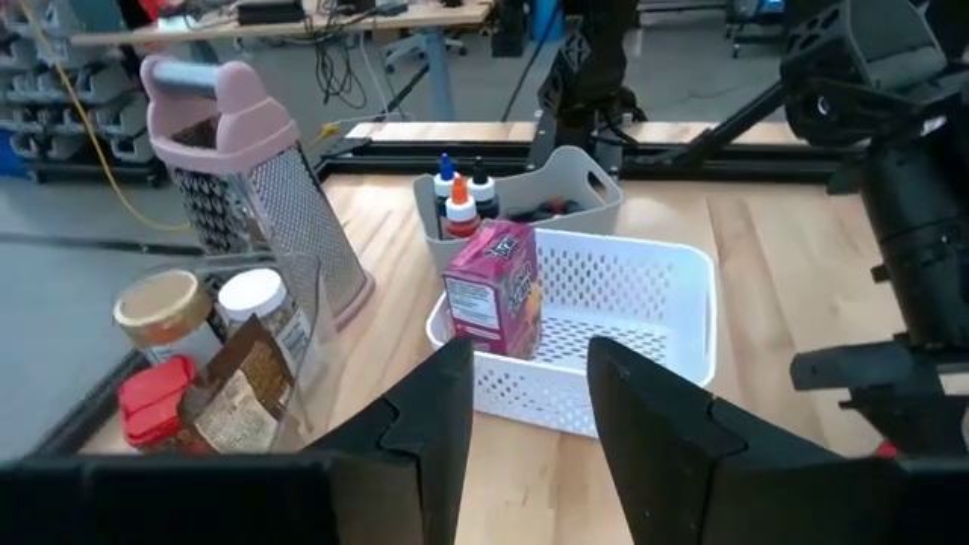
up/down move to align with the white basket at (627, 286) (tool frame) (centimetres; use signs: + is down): 10.0
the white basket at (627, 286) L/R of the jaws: right
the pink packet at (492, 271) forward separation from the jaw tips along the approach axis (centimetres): 20.8
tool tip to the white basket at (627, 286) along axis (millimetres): 307
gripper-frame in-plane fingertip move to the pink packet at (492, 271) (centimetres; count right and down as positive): (-0.8, 5.1)
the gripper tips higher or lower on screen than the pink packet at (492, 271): lower
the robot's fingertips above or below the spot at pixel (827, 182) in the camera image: below
